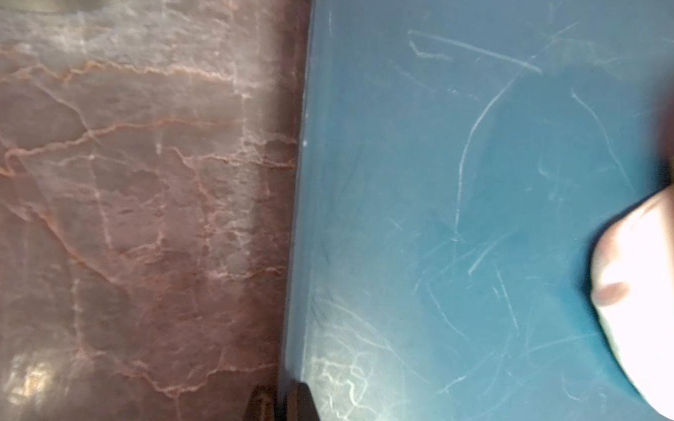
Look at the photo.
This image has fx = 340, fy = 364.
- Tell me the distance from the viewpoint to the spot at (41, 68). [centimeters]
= 7.1
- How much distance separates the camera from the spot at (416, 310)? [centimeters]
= 11.1
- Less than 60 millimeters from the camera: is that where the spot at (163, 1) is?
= nope
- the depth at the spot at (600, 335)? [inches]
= 5.5
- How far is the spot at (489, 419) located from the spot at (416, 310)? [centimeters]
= 4.6
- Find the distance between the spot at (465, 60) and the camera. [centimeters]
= 11.2
